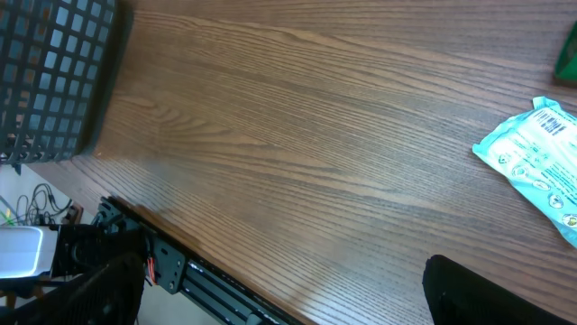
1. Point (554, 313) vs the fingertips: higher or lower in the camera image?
Lower
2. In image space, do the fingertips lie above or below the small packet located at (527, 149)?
Below
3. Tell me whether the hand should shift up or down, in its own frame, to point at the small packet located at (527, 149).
down
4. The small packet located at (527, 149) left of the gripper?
No
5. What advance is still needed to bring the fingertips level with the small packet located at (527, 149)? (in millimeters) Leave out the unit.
172
